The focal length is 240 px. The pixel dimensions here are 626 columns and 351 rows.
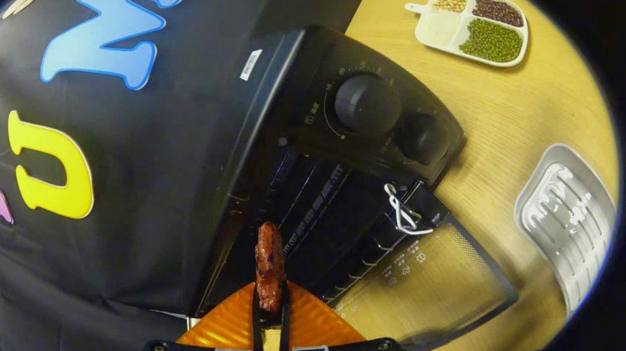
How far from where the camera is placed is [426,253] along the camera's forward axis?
0.199 metres

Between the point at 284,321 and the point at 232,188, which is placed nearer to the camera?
the point at 284,321

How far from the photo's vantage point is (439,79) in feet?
0.718

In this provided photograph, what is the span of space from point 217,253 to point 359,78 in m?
0.163

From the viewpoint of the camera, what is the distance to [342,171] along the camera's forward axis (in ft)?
0.863

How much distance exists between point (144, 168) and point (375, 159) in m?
0.458

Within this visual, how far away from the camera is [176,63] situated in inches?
12.52

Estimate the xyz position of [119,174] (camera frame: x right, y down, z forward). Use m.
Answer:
(-0.409, -0.010, 0.371)

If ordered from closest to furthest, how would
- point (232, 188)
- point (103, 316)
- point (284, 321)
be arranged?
1. point (284, 321)
2. point (232, 188)
3. point (103, 316)

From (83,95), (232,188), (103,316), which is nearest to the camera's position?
(232,188)

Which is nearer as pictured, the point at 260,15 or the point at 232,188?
the point at 232,188

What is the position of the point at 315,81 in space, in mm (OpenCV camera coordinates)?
(3, -54, 110)

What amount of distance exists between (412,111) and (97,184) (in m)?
0.587

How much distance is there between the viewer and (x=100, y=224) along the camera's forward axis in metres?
0.395

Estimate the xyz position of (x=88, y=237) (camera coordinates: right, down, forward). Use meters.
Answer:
(-0.608, 0.190, 0.392)

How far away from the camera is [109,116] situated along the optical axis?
308 millimetres

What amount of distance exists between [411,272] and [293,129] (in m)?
0.204

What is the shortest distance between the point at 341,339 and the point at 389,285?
0.193 m

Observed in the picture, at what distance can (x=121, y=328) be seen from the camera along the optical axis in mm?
445

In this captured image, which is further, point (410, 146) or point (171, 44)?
point (171, 44)

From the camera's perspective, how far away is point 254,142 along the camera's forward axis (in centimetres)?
11.8

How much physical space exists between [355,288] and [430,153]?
22.2 cm

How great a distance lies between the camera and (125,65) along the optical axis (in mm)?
276
